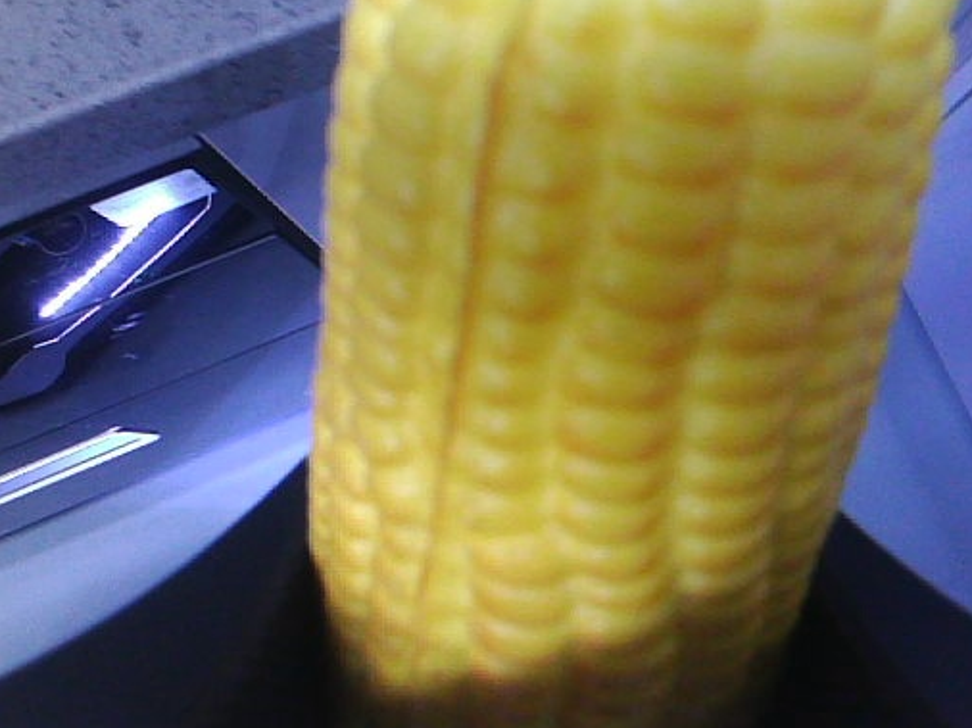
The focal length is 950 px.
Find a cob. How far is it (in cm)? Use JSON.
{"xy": [646, 66], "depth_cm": 6.3}
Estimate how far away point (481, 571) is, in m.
0.076
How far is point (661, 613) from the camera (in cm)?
7.7
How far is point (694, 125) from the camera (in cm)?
6.4
